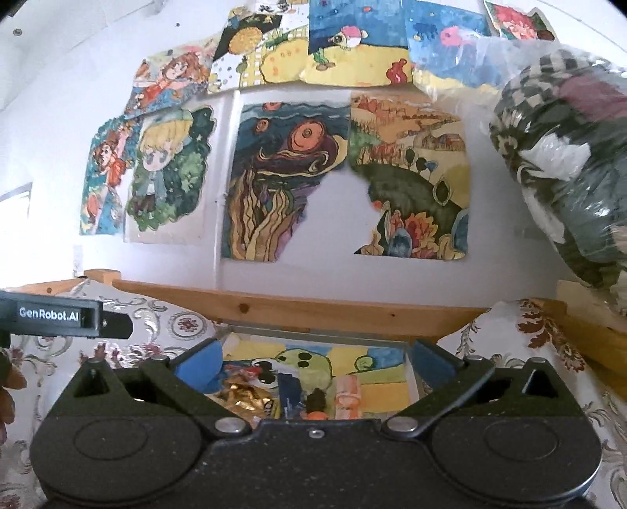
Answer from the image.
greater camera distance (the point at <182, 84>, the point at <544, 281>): The point at <182, 84>.
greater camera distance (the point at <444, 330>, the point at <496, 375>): The point at <444, 330>.
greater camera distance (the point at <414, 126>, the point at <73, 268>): The point at <73, 268>.
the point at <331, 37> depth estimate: 56 cm.
